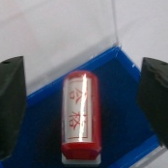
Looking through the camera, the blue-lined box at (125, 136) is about 0.147 m away.
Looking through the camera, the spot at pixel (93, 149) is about 0.118 m away.
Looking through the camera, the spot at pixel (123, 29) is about 0.211 m away.
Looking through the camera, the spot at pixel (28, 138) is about 0.145 m away.
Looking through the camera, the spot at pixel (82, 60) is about 0.194 m away.
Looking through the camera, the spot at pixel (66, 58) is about 0.194 m away.
